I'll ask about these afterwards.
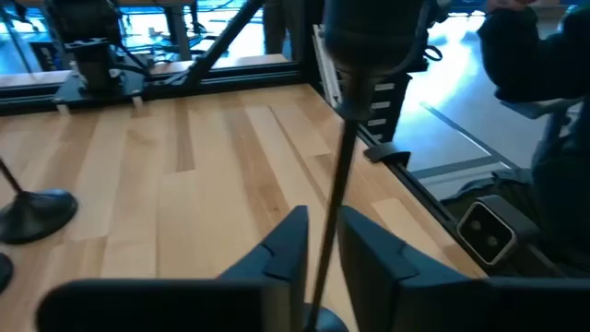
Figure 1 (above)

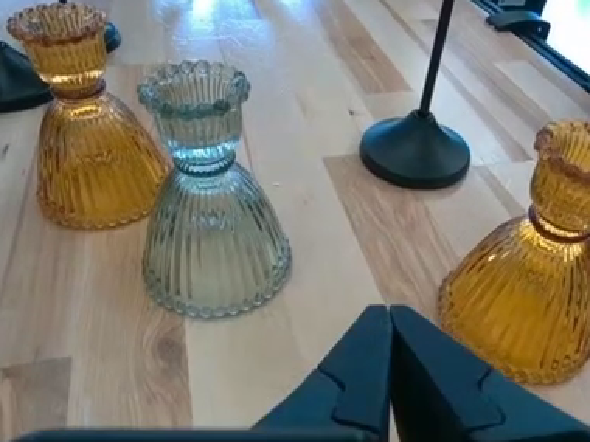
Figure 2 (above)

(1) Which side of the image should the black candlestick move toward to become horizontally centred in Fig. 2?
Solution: left
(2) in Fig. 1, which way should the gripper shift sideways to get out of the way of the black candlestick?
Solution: right
